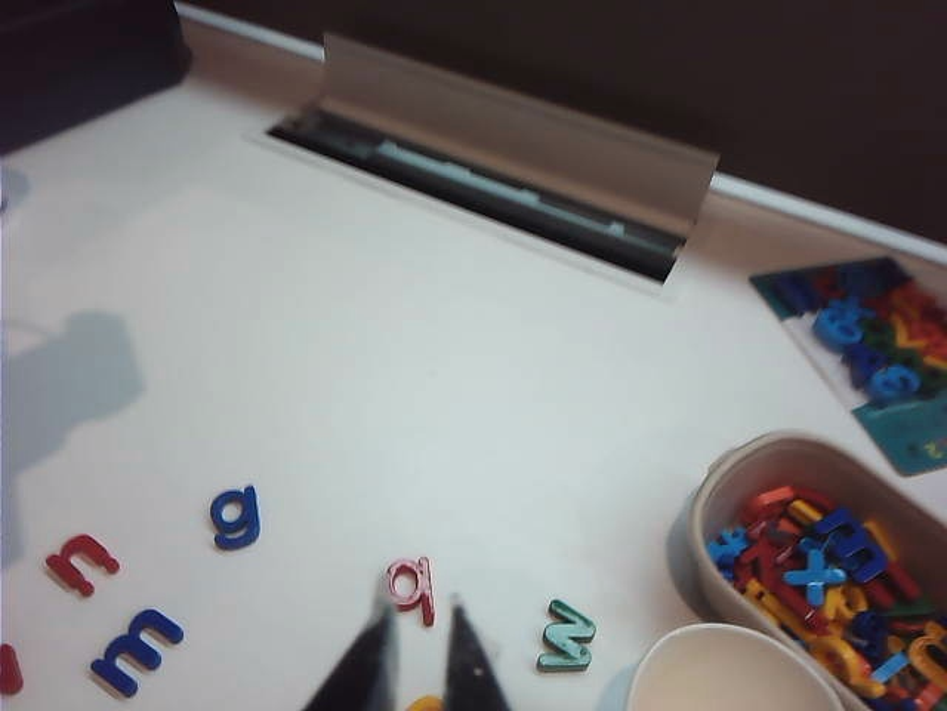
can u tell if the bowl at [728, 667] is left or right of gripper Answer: Right
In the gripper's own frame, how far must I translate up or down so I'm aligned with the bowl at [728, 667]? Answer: Down by 0.147 meters
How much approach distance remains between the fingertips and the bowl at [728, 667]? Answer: 0.092 meters
